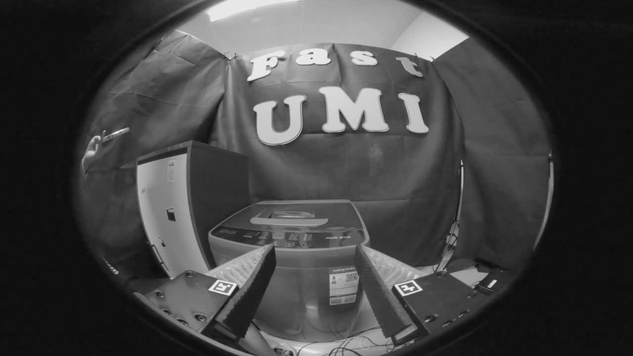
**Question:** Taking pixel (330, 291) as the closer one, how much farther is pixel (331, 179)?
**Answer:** by 0.45 metres

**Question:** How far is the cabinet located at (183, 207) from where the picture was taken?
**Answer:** I'd estimate 0.28 metres.

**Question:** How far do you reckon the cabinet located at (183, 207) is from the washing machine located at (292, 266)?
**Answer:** Just about 0.30 metres.

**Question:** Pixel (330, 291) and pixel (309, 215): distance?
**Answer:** Approximately 0.24 metres.

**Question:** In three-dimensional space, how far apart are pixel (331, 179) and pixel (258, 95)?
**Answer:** approx 0.69 metres

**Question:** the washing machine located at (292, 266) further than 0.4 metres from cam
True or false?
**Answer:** false

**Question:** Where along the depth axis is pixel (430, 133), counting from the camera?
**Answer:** 0.69 metres or so.

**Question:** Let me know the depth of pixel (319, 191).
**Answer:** 0.76 metres or so.

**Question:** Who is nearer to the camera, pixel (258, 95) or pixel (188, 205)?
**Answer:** Pixel (188, 205) is closer.

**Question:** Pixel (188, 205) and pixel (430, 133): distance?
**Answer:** Roughly 1.07 metres.

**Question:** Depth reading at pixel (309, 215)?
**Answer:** Approximately 0.44 metres.

